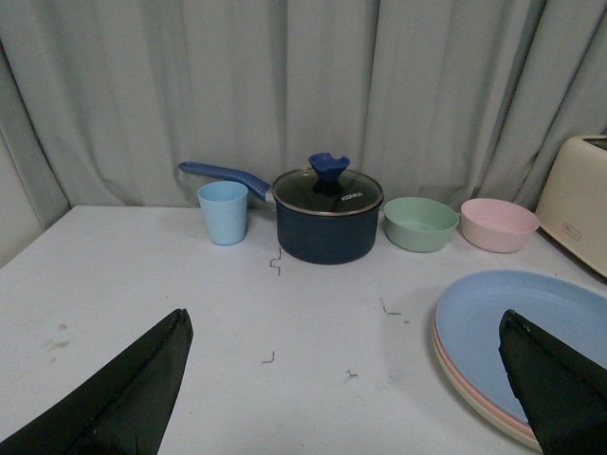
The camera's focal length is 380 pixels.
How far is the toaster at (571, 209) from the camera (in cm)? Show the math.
Actual span ≈ 18.7 cm
Opposite edges: (571, 137), (571, 252)
Span in the image = 252 − 137 = 115 px
Depth = focal length × actual span ÷ span in the image = 380 × 18.7 ÷ 115 = 61.8 cm
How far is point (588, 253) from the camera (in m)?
0.57
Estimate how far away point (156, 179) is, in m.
0.68
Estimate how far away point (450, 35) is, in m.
0.55
